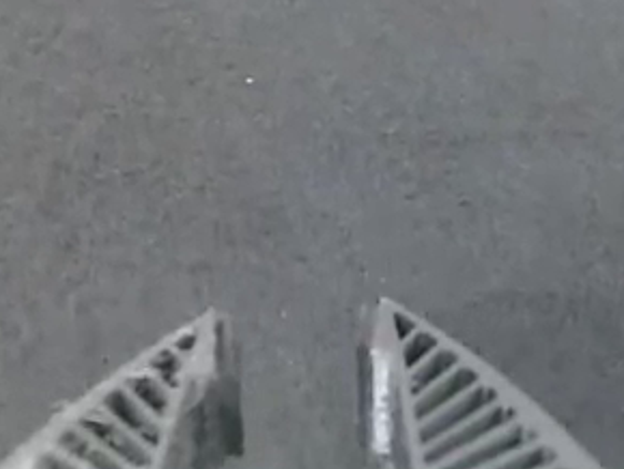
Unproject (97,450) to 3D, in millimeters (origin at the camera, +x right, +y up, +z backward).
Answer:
(-23, -23, -105)

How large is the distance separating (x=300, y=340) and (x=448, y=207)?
46 mm

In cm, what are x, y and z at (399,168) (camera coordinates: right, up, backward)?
(1.9, 1.5, -21.8)

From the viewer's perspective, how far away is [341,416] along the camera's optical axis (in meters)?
0.189

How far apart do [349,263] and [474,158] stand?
4.0 centimetres

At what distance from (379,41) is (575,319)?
82 millimetres

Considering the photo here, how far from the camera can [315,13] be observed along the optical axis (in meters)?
0.239

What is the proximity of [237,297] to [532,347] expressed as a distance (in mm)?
61

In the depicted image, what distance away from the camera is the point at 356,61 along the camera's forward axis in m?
0.232

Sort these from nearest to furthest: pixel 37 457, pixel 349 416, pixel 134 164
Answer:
pixel 37 457
pixel 349 416
pixel 134 164

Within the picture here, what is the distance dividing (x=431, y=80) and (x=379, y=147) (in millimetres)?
23

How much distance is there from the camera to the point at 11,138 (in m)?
0.216

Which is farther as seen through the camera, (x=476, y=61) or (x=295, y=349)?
(x=476, y=61)

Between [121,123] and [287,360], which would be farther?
[121,123]

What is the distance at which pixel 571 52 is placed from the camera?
0.236 metres

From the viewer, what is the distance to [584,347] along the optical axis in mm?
199

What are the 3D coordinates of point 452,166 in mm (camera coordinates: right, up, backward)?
(32, 15, -219)

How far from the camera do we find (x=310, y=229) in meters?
0.209

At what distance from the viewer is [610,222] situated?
8.40 inches

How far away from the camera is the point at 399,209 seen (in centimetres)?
21.2

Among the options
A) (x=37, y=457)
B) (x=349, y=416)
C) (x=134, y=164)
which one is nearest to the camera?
(x=37, y=457)

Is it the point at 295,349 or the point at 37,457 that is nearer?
the point at 37,457

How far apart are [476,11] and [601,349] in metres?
0.091
